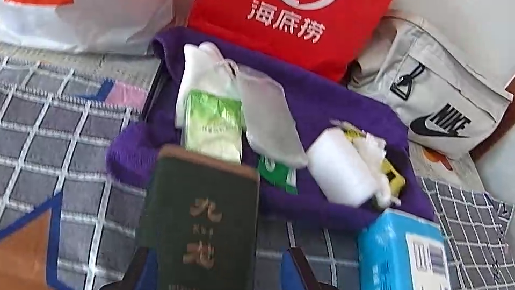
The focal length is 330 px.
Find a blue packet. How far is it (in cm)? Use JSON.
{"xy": [407, 267], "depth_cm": 25.1}
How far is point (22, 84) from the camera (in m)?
0.296
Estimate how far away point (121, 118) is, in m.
0.316
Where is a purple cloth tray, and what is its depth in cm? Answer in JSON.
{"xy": [364, 111], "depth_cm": 43.7}
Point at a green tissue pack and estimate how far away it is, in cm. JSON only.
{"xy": [214, 127], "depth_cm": 29.6}
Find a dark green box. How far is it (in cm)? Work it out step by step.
Location: (203, 240)
Opposite edges: (137, 236), (256, 245)
Apparent span = sqrt((256 - 137)^2 + (245 - 236)^2) = 119 px
Actual span ≈ 7.7 cm
Distance from the camera = focal length * actual span / apparent span = 330 * 7.7 / 119 = 21.4 cm
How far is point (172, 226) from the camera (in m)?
0.203
